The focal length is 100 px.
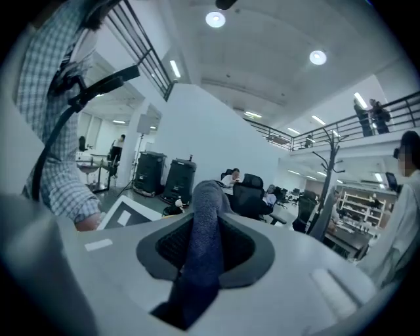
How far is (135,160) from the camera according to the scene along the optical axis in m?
2.096

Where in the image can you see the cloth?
[202, 243]

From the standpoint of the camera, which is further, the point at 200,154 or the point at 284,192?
the point at 284,192

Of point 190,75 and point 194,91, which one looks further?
point 190,75

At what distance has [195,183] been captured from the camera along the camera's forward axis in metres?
2.580

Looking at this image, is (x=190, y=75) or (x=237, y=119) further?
(x=190, y=75)

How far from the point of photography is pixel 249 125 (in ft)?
8.694

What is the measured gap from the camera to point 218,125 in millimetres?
2611

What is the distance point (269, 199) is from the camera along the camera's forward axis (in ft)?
6.707

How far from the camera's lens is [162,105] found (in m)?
2.476

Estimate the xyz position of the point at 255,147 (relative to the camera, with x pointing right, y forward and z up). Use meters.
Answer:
(1.276, 2.652, 0.511)

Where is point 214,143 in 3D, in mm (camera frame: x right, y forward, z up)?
(113, 2606, 586)

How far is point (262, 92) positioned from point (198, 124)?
402.1cm

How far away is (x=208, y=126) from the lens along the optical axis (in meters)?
2.598

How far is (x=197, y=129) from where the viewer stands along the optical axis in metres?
2.585

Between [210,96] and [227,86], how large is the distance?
2.822 meters

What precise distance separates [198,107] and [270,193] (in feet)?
9.794

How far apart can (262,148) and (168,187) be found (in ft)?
8.652
